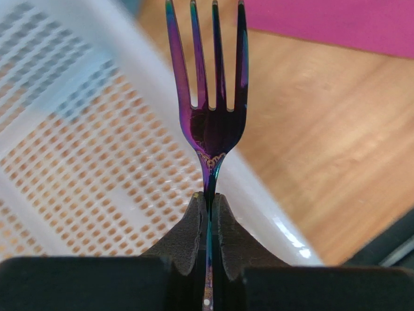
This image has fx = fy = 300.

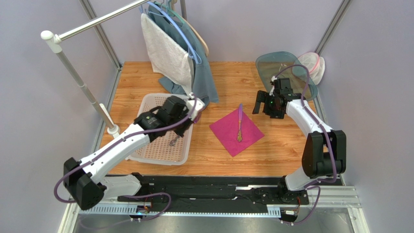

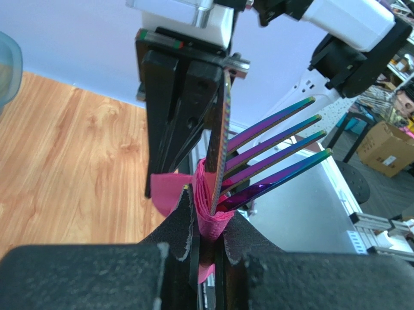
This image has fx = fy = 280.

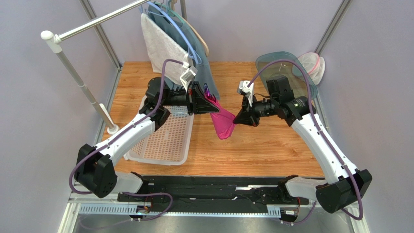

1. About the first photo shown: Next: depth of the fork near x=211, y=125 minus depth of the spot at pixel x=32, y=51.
-122 millimetres
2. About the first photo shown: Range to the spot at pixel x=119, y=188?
327 millimetres
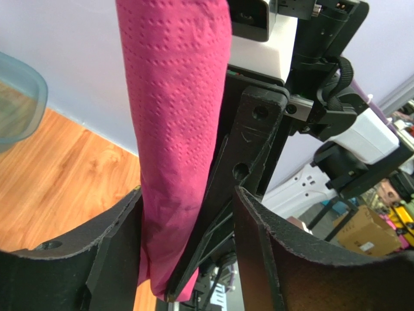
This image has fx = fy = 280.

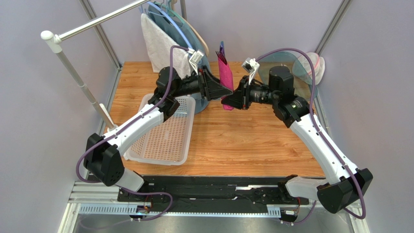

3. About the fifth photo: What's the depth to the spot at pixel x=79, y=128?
676 millimetres
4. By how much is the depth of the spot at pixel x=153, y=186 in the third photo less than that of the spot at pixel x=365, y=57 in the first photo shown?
54 millimetres
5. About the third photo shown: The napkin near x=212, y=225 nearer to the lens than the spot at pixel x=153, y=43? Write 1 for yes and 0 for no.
1
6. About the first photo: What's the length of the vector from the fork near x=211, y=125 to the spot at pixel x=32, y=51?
206 millimetres
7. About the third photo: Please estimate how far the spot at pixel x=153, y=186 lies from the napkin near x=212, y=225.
149 millimetres
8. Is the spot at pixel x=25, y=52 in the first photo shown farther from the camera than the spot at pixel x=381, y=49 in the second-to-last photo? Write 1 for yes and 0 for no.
0
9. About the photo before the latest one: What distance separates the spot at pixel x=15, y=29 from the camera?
607 millimetres
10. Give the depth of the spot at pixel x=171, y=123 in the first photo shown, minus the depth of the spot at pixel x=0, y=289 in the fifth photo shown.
275 millimetres
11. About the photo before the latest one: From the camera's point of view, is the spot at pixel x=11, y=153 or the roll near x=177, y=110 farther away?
the spot at pixel x=11, y=153
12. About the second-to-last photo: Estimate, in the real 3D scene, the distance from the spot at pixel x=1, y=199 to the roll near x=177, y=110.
500 millimetres
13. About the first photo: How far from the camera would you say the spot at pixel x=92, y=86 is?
316 millimetres
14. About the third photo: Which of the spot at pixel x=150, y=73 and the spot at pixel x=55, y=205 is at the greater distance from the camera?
the spot at pixel x=55, y=205
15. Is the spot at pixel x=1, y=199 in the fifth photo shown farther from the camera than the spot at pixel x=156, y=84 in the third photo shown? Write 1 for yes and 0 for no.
1
